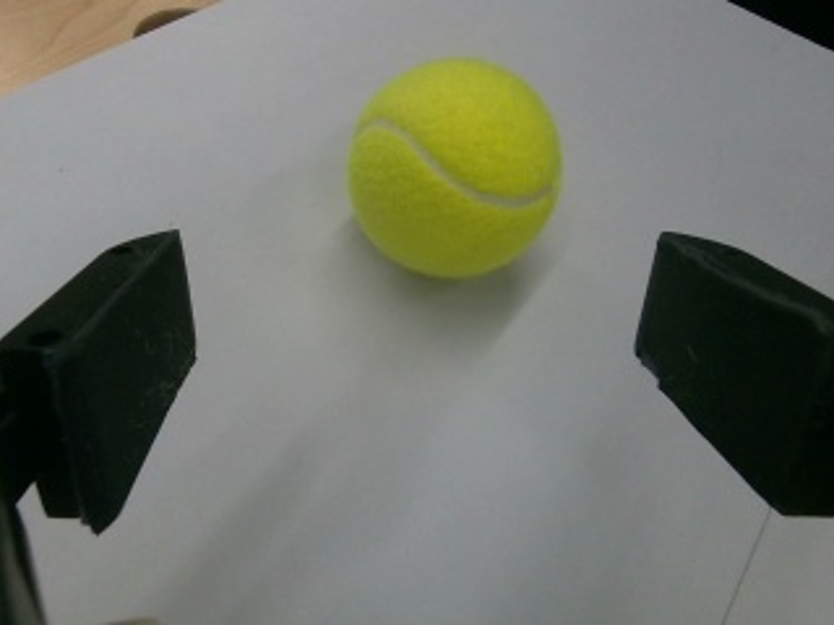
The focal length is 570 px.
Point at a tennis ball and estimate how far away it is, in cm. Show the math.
Position in the image: (454, 152)
Endpoints: (456, 61), (456, 277)
Size in the image = 277 - 61 = 216 px
Actual size ~ 6.1 cm
Depth = focal length * actual size / size in the image = 570 * 6.1 / 216 = 16.1 cm
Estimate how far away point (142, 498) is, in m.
0.15
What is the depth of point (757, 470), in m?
0.08
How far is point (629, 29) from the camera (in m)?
0.31
